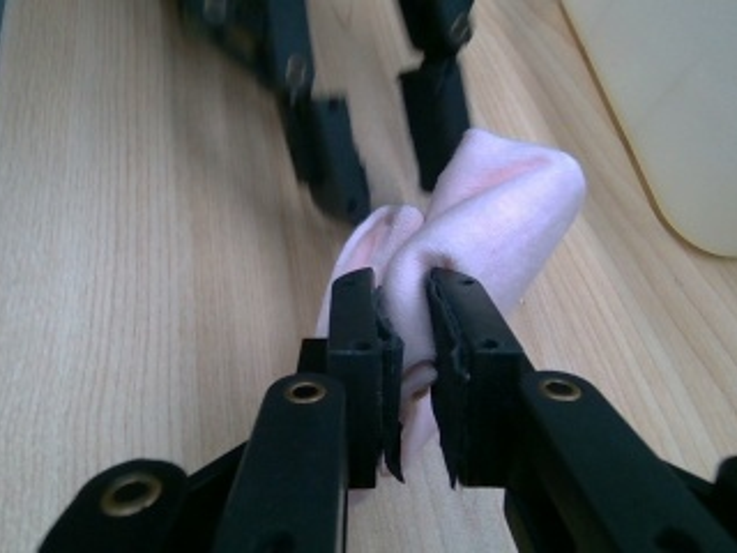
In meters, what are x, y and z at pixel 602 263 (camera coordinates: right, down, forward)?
(0.089, -0.005, 0.191)

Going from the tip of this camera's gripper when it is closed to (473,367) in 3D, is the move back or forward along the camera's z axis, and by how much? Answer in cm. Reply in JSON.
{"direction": "back", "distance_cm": 4.2}

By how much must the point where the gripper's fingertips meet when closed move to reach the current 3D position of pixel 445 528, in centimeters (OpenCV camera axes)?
(1.3, 5.8, 1.5)

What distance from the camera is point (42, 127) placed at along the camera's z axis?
0.498ft

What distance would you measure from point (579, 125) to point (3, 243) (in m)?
0.23

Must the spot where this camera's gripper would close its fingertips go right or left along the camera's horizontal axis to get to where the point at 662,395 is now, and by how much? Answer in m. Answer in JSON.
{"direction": "right", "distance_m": 0.091}

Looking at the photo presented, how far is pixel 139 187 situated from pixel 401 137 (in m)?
0.10

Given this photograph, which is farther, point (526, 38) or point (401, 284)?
point (526, 38)

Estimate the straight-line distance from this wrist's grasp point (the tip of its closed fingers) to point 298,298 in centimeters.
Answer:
4.5

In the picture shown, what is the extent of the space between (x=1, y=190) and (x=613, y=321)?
0.20 m

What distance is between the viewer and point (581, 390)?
0.220ft

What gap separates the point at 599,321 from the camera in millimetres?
176

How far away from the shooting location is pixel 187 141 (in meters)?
0.16

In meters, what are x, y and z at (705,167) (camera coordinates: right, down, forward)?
(0.128, -0.041, 0.190)

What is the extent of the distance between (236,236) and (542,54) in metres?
0.19

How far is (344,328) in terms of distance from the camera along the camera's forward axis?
0.252ft

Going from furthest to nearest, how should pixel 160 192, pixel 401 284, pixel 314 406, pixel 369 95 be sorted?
pixel 369 95 → pixel 160 192 → pixel 401 284 → pixel 314 406

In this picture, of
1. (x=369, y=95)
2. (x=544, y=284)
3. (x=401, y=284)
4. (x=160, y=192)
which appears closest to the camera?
(x=401, y=284)

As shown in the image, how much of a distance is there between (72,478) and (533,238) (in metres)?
0.11

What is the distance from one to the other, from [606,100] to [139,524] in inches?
10.46

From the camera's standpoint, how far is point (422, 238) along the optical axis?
0.316 ft

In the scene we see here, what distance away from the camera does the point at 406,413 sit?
0.310ft

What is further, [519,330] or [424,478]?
[519,330]

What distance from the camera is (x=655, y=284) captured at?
0.633 ft

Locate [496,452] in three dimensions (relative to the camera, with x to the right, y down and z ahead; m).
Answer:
(0.019, 0.026, 0.073)

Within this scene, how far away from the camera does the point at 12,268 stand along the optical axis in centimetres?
12.9

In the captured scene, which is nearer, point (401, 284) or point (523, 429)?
point (523, 429)
